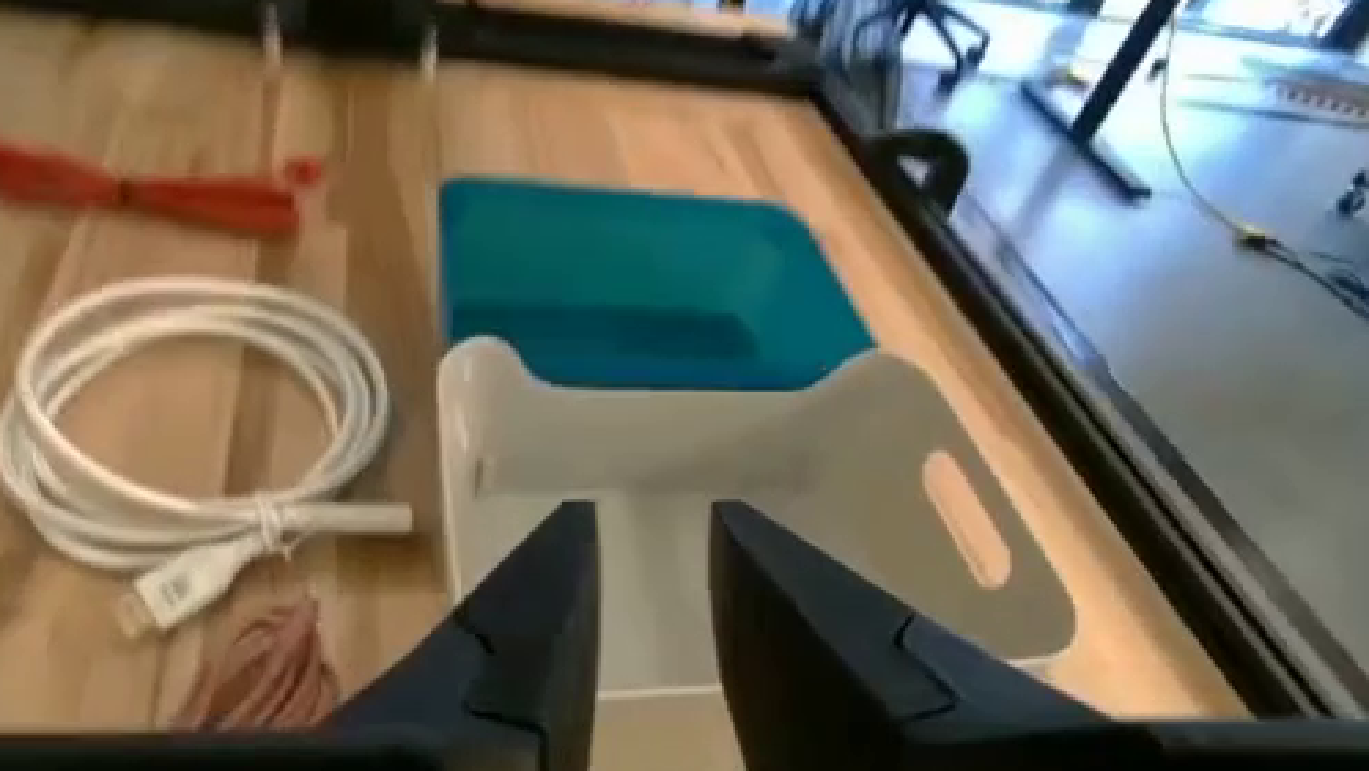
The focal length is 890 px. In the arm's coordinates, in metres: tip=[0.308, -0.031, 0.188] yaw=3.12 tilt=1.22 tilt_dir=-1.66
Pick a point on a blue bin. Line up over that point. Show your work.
Blue bin: pixel (651, 289)
Going straight down, the gripper lands: below the picture
Error right in the picture ~ 0.059 m
Error up in the picture ~ 0.317 m
Picture right, in the arm's axes = (cos(yaw), sin(yaw)) = (cos(3.12), sin(3.12)) = (-1.000, 0.022)
Picture up, in the arm's axes = (-sin(yaw), cos(yaw)) = (-0.022, -1.000)
Move = error right * picture right + error up * picture up = 0.059 * (-1.000, 0.022) + 0.317 * (-0.022, -1.000) = (-0.066, -0.316) m
Goal = tip + move = (0.308, -0.031) + (-0.066, -0.316) = (0.242, -0.347) m
Length of the move = sqrt((-0.066)**2 + (-0.316)**2) = 0.323 m
Lined up to begin with (within 0.02 m)? 0.323 >= 0.02, so no
